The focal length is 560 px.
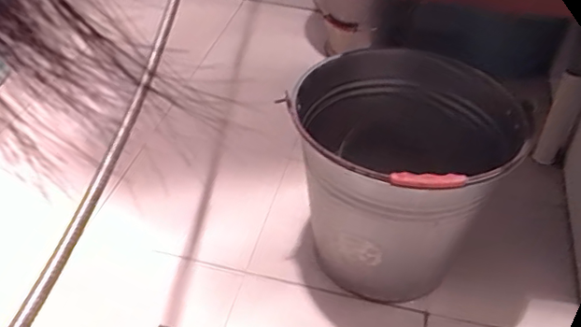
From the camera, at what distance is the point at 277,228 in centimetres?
101.4

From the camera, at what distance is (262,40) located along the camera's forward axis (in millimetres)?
1451

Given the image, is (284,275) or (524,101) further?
(284,275)

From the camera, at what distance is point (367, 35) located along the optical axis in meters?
1.276

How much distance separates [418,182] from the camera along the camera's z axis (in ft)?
2.119

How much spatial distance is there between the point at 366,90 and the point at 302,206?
251 millimetres

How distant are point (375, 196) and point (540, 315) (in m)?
0.373

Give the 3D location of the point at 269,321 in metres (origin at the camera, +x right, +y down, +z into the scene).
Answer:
(-0.033, 0.250, 0.885)

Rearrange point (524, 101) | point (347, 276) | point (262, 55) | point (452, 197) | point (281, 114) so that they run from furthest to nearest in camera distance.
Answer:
point (262, 55) > point (281, 114) > point (347, 276) > point (524, 101) > point (452, 197)

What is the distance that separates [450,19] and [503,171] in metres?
0.543

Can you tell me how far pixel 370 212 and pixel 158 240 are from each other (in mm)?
425

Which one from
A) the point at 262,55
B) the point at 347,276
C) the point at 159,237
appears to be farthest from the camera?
the point at 262,55

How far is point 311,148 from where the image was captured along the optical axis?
0.729 meters

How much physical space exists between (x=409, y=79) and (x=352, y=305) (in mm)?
371

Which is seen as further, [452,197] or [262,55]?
[262,55]

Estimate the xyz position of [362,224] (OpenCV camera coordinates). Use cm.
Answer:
(9.8, 8.3, 75.5)

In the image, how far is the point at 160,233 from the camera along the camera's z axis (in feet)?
3.241

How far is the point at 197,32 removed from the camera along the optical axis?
49.56 inches

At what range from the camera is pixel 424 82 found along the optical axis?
863 millimetres

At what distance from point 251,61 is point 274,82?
9.6 cm

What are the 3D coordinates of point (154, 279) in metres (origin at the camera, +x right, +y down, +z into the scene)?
(-0.228, 0.195, 0.938)

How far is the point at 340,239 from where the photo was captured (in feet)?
2.677

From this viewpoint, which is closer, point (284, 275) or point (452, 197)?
point (452, 197)
